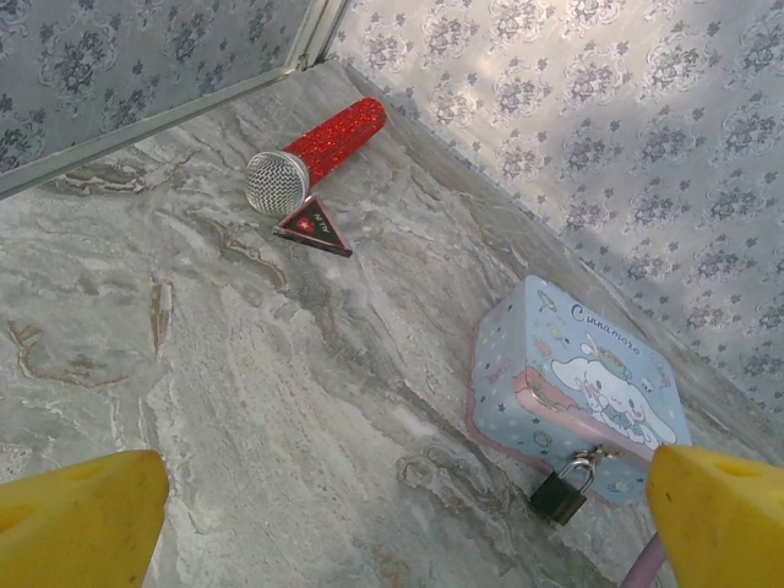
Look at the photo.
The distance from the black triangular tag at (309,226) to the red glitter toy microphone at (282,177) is 5 cm.
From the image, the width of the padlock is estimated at 3 cm.
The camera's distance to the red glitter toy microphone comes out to 36 cm.
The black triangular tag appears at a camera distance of 40 cm.
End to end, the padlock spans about 5 cm.
